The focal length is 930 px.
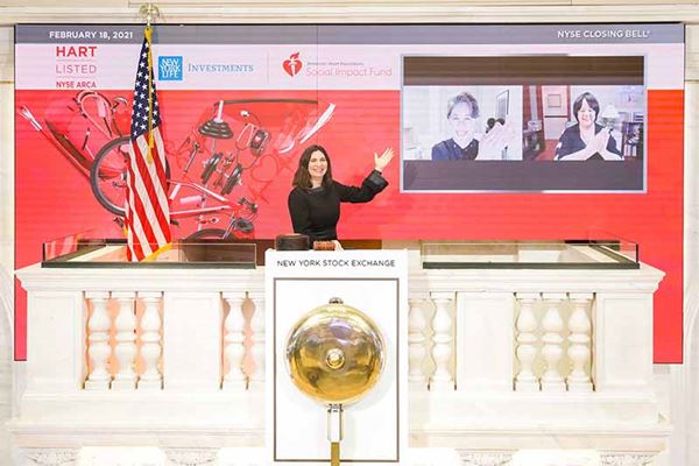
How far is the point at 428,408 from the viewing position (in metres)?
4.49

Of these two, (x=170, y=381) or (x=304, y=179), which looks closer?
(x=170, y=381)

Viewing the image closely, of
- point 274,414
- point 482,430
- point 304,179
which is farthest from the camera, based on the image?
point 304,179

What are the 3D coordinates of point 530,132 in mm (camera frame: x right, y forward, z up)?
(1424, 7305, 792)

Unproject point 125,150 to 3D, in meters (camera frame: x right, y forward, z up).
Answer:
(-1.77, 7.34, 0.65)

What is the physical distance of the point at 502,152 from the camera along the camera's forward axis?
24.0ft

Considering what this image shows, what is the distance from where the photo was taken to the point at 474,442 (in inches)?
176

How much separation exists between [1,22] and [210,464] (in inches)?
172

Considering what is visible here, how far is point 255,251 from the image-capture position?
4.56 m

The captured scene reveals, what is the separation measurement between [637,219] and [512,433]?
336 cm

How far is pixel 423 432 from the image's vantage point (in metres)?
4.41

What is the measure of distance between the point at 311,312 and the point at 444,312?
1184 mm

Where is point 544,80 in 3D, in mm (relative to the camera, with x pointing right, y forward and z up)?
(1528, 7273, 1190)

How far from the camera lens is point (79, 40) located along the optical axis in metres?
7.29

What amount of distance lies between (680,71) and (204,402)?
4699 mm

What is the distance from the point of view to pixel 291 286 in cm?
361

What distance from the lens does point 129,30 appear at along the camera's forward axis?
286 inches

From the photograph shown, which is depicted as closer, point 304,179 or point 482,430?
point 482,430

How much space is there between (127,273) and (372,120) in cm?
325

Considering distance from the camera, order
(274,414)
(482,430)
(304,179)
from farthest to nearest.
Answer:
(304,179) → (482,430) → (274,414)

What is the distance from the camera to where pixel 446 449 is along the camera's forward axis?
4348 mm

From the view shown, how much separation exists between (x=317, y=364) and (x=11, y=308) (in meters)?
4.85
